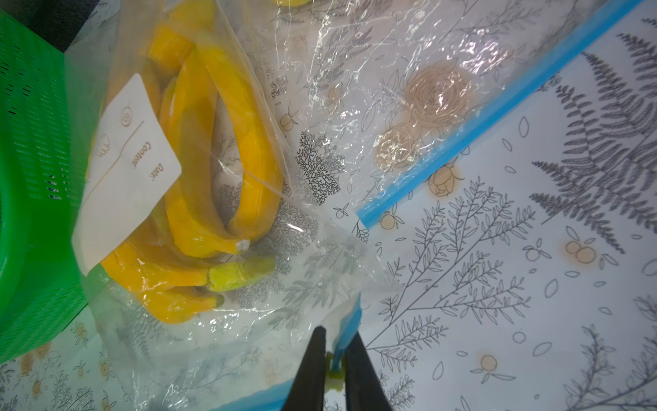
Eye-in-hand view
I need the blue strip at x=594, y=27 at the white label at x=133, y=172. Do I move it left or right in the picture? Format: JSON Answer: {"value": "left"}
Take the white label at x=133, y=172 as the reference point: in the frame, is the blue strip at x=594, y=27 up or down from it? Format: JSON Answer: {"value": "up"}
